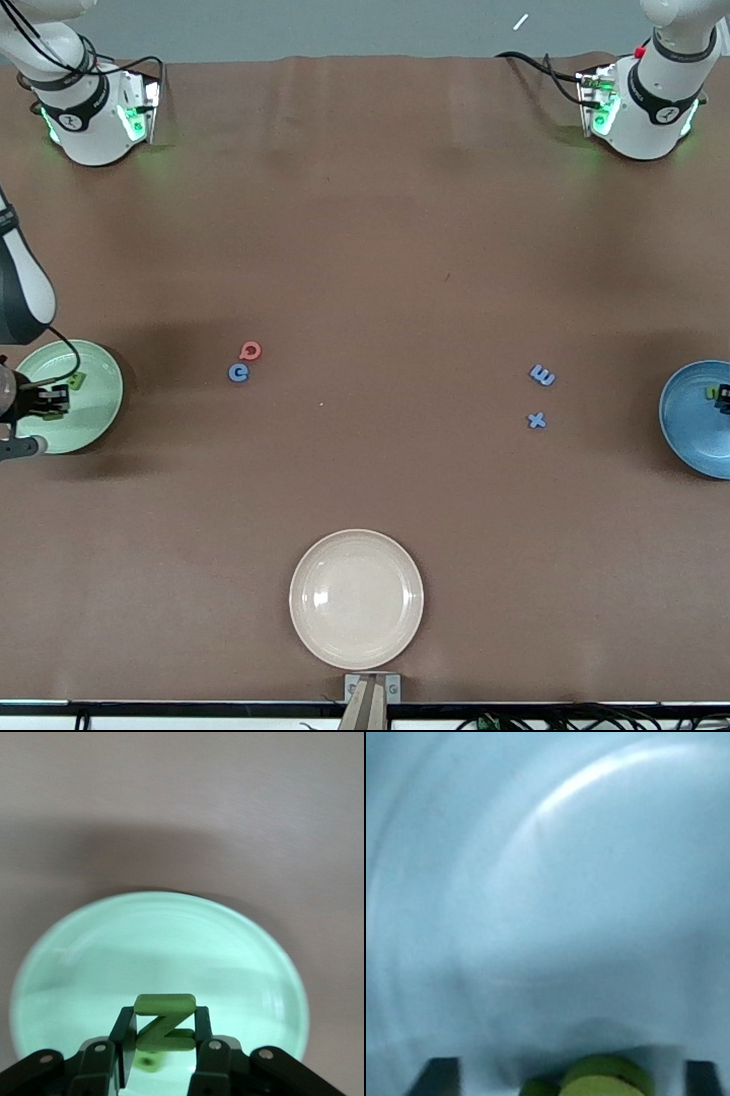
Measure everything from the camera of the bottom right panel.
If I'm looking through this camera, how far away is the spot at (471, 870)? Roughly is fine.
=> 6 inches.
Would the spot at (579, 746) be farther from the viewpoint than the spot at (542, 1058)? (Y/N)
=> N.
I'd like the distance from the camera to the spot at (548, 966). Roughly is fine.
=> 6 inches.
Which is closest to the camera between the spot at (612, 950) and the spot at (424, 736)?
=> The spot at (424, 736).
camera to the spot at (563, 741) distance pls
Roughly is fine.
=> 6 inches.
